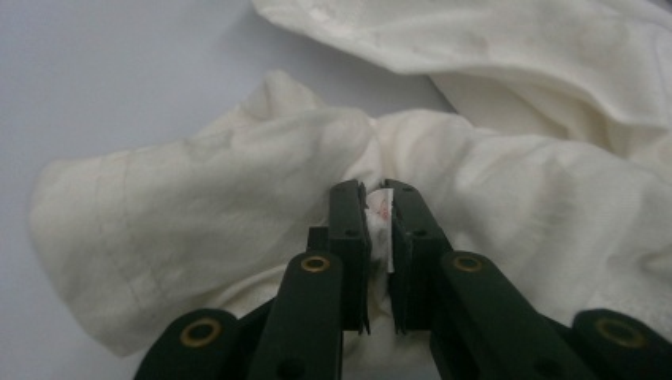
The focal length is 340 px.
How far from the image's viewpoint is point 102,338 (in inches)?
3.51

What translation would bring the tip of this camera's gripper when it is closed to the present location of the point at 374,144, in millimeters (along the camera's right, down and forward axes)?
(3, -22, 10)

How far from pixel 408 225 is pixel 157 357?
0.06m

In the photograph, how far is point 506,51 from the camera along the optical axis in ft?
0.41

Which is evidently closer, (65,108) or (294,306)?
(294,306)

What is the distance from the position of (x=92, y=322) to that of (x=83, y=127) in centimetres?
9.9

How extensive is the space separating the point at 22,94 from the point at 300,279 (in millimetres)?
181

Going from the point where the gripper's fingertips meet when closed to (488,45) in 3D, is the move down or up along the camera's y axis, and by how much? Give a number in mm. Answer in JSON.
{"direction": "up", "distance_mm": 60}

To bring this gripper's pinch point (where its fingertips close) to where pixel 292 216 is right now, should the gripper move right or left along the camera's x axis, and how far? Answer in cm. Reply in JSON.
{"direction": "left", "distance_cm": 2.4}

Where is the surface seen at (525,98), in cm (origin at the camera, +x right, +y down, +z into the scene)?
(7.2, -3.4, 13.0)

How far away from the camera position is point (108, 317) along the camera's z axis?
0.09 m

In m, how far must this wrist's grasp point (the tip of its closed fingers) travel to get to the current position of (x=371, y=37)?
0.07

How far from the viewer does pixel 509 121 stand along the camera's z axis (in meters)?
0.14

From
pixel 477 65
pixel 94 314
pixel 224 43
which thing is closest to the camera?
pixel 94 314

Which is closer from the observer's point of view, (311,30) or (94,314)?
(94,314)

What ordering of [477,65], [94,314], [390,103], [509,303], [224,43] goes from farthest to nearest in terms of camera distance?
[224,43] → [390,103] → [477,65] → [94,314] → [509,303]

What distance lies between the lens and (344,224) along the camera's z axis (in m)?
0.08

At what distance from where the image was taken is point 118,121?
0.15 m

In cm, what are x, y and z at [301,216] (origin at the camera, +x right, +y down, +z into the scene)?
(-1.1, 0.9, 11.0)

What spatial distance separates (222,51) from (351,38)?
0.229 ft

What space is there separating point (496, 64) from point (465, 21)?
2.1 cm

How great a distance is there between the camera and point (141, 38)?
6.99 inches

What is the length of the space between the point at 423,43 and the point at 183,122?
0.11 metres

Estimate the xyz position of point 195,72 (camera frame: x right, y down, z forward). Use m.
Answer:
(-0.067, -0.056, 0.164)

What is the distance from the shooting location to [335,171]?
11.4 centimetres

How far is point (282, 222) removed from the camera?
107 millimetres

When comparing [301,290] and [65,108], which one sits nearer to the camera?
[301,290]
